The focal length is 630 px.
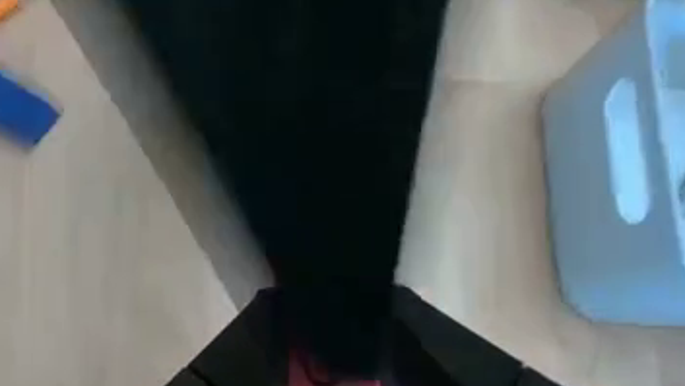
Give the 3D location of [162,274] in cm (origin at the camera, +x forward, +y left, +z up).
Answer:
(25.0, 7.4, -3.3)

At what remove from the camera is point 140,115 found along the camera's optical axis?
264 millimetres

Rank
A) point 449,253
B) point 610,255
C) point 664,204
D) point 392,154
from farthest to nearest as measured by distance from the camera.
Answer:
point 449,253 > point 610,255 > point 664,204 > point 392,154

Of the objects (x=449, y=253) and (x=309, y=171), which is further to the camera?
(x=449, y=253)

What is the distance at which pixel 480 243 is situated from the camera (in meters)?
0.30

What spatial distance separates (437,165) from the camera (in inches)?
11.87

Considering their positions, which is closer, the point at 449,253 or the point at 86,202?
the point at 86,202

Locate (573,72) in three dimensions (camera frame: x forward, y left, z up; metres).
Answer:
(0.302, -0.104, 0.055)

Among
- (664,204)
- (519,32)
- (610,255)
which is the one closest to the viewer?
(664,204)

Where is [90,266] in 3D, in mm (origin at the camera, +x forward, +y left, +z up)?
(242, 102, -30)

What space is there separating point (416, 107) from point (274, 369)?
0.04m

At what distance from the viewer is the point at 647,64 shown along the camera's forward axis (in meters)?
0.25

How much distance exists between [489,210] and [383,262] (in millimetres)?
239

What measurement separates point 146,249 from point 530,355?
176 mm

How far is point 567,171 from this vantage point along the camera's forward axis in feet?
0.98

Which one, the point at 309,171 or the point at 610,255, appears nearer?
the point at 309,171

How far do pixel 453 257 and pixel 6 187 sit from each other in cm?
19.4

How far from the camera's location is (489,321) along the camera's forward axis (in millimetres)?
289

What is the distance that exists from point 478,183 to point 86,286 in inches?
7.19

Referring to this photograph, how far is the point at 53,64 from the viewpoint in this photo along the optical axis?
10.16 inches

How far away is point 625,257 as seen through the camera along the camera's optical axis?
0.26 metres

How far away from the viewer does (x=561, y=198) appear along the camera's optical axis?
30.2cm

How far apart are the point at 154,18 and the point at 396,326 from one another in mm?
55
